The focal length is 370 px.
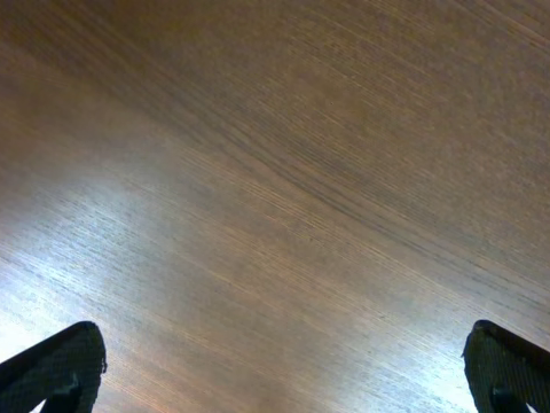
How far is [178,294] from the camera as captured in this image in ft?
1.154

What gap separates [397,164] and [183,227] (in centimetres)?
18.6

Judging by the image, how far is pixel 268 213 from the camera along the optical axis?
1.019 feet

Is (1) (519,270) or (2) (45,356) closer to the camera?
(2) (45,356)

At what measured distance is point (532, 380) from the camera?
0.068 meters

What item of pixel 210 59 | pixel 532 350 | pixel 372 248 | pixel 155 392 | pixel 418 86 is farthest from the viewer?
pixel 155 392

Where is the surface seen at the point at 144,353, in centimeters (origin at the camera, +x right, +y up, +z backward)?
(-13.2, -15.0, -38.1)

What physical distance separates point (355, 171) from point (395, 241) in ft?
0.219

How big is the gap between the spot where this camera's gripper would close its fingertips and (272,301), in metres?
0.246

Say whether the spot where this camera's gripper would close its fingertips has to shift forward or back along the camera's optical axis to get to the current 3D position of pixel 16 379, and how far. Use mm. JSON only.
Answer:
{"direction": "back", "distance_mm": 28}

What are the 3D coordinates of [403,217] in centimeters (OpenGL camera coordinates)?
(10.2, -0.9, -29.1)

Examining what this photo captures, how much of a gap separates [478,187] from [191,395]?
0.338 meters

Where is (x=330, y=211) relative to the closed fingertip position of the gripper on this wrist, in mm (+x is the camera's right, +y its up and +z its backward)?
(42, 30, -205)

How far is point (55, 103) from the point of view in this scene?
1.036 feet

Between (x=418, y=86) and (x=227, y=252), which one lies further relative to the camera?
(x=227, y=252)

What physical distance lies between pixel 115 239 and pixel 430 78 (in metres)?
0.296

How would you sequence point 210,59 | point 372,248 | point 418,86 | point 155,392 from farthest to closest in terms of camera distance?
point 155,392 > point 372,248 > point 210,59 > point 418,86

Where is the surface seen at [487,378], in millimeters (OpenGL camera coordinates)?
(49, -40, -84)

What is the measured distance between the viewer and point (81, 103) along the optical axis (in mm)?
311

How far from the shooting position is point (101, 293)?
0.367 metres

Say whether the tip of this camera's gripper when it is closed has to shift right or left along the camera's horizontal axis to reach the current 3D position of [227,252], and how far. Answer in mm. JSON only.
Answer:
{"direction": "left", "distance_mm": 44}

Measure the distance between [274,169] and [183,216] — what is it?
0.300ft

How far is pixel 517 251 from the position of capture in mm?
283

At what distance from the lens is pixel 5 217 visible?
1.182 ft

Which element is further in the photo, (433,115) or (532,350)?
(433,115)

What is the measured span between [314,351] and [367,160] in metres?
0.184

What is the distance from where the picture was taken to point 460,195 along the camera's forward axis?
278 millimetres
